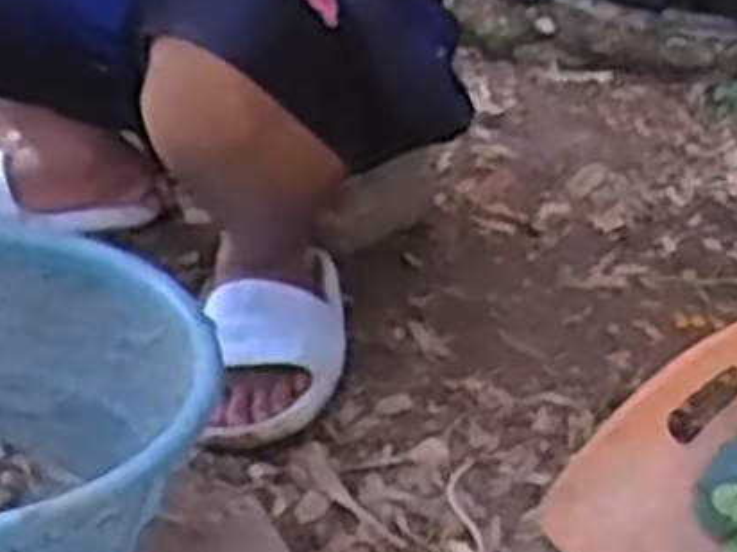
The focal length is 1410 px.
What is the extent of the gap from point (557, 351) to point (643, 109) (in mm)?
570

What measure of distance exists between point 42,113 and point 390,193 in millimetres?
357

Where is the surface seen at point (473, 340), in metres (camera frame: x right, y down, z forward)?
(0.100, 0.061, 1.337)

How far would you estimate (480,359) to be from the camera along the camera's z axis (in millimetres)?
1309

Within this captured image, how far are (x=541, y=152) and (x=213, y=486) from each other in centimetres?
71.1

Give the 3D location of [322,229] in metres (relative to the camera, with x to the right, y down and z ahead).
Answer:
(-0.044, -0.046, 1.447)

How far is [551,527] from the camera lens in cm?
108.2

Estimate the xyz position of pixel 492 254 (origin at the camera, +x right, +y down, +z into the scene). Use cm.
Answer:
(13.3, -2.3, 149.7)

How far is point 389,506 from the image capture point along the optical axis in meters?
1.16

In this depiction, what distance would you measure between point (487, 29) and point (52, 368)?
879 millimetres

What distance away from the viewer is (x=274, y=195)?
3.684ft

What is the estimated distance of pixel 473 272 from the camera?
4.769 feet

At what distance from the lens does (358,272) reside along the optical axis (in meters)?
1.44

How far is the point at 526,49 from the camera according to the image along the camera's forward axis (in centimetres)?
188.5

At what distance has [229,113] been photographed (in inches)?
37.98

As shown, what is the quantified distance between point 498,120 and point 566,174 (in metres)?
0.18

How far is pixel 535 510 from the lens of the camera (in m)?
1.11
